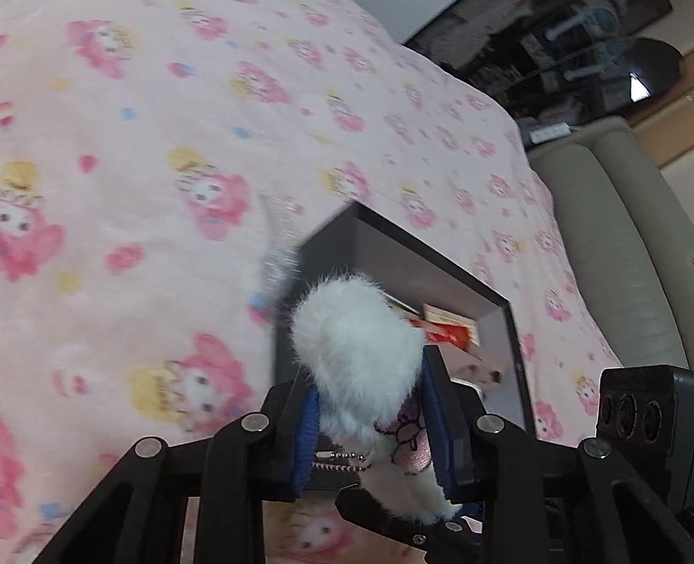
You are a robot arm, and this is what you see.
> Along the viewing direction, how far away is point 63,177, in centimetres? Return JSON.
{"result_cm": 21.3}
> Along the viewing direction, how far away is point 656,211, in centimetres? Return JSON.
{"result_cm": 86.7}
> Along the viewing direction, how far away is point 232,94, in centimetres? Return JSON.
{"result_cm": 38.3}
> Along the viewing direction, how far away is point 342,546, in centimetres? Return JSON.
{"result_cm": 25.4}
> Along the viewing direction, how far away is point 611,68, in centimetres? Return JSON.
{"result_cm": 136.7}
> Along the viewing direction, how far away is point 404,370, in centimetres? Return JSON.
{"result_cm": 10.8}
